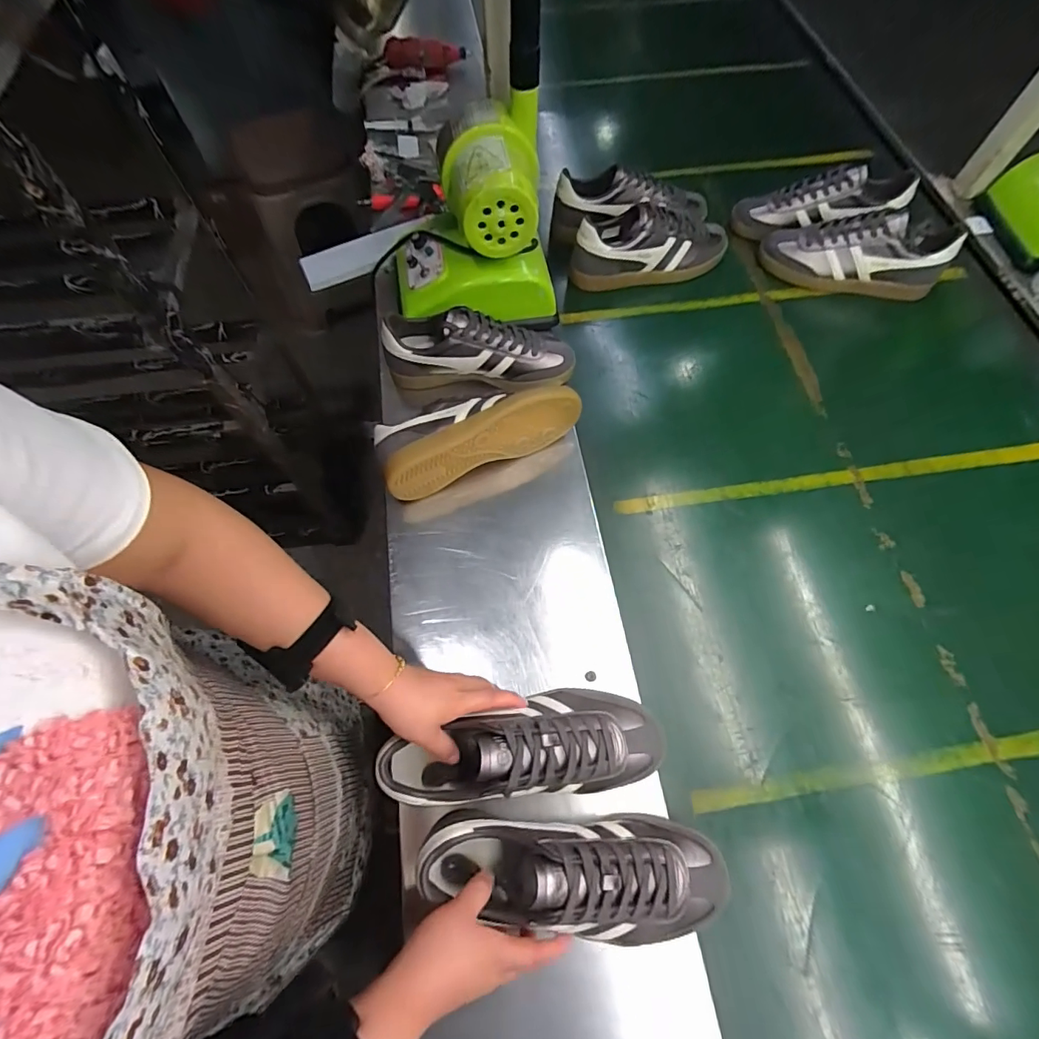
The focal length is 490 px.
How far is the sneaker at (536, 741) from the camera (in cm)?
46.6
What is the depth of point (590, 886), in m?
0.383
